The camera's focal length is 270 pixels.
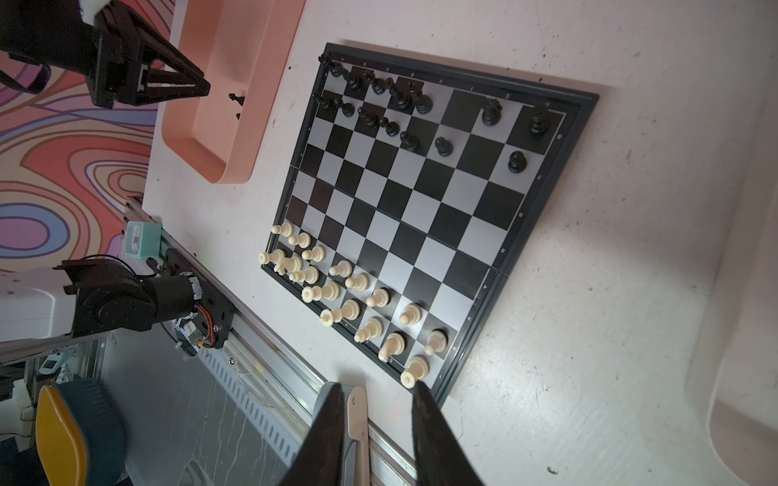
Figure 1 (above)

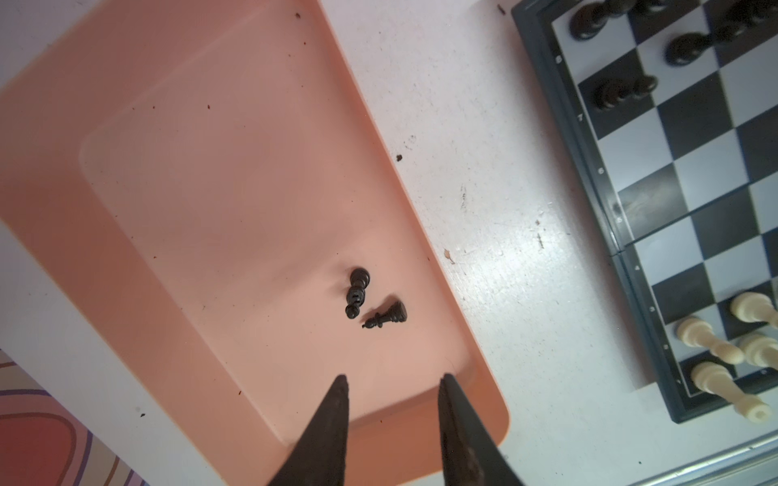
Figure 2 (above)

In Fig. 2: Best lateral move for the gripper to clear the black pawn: left.
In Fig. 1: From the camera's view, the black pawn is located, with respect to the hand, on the right.
